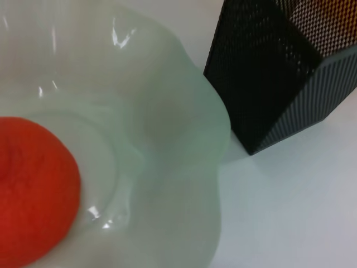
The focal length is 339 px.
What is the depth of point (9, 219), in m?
0.159
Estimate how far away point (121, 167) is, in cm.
22.9
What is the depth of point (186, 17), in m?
0.304
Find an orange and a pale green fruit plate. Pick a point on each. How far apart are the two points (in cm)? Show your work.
Orange: at (30, 206), depth ≈ 16.6 cm
Pale green fruit plate: at (178, 140), depth ≈ 22.2 cm
Offset in the image plane ≈ 7.9 cm
Depth offset = 22.2 − 16.6 = 5.6 cm
Straight-line distance = √(offset in the image plane² + depth offset²) = √(7.9² + 5.6²) = 9.7 cm
